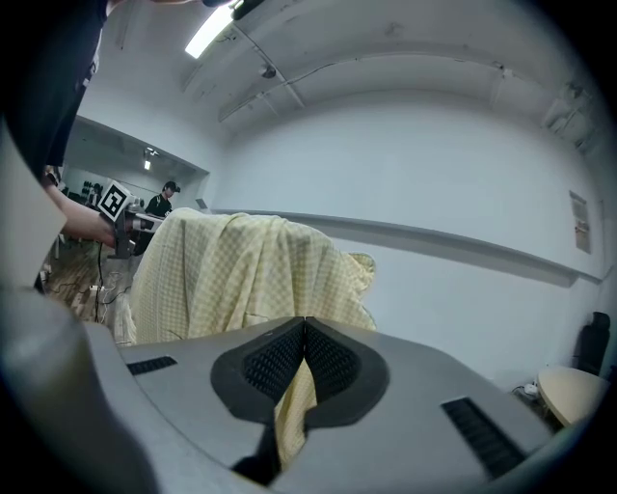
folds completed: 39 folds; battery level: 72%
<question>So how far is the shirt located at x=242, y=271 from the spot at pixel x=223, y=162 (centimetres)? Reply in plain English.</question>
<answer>About 325.0 centimeters.</answer>
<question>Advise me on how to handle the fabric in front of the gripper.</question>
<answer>Pinch it gently by an edge or fold and lift it slowly so it doesn't snag or bunch up.</answer>
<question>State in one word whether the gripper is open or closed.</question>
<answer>Closed</answer>
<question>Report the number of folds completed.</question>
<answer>The number of folds completed is 39.</answer>
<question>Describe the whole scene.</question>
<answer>A gripper with dark, textured fingers faces a pale yellow checkered cloth in a room with white walls and a bright ceiling light. At the left, an arm reaches in beside a device with a black-and-white square marker, and a person in a dark cap is visible farther back. A round-edged light wooden tabletop and a dark object sit at the right.</answer>
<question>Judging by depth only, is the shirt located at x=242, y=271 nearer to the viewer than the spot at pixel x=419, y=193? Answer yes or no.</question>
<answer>Yes</answer>
